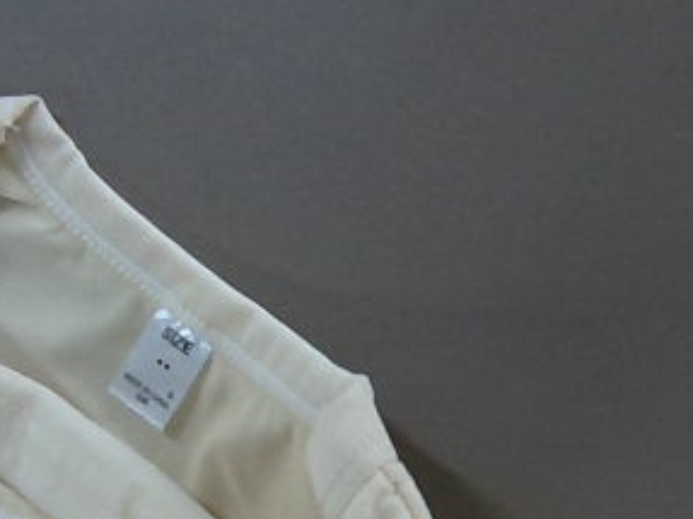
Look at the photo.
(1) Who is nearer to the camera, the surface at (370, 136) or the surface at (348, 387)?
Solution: the surface at (348, 387)
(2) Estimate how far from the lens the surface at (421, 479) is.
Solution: 28.3cm
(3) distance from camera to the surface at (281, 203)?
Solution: 30.1cm
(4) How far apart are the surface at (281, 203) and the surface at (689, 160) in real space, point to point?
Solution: 10.6cm
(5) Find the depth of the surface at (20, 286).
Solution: 27.8cm
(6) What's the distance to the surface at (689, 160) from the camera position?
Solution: 27.9cm
